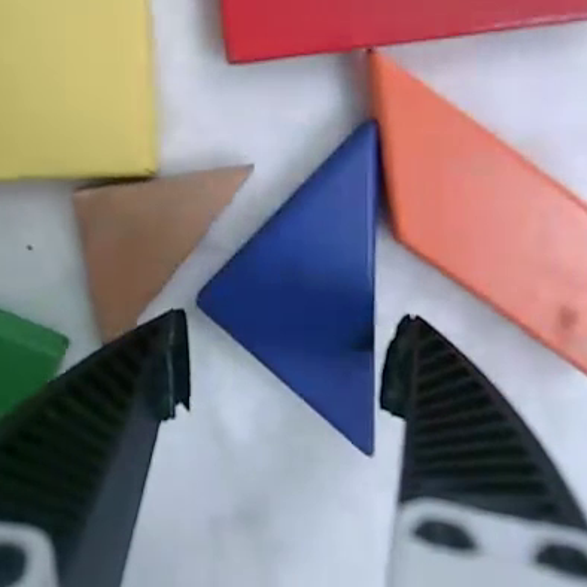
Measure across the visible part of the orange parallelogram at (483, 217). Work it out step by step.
Physical size ≈ 2.5 cm
Edges: (444, 273), (526, 158)
Size in pixels = √((526 - 444)² + (273 - 158)²) = 141 px
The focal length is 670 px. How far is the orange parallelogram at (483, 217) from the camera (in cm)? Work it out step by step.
Depth = focal length · physical size / size in pixels = 670 · 2.5 / 141 = 11.9 cm
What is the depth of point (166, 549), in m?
0.156
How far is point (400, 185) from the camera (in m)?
0.124
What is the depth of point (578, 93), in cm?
12.3
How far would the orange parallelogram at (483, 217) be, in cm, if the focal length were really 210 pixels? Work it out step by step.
Depth = focal length · physical size / size in pixels = 210 · 2.5 / 141 = 3.7 cm
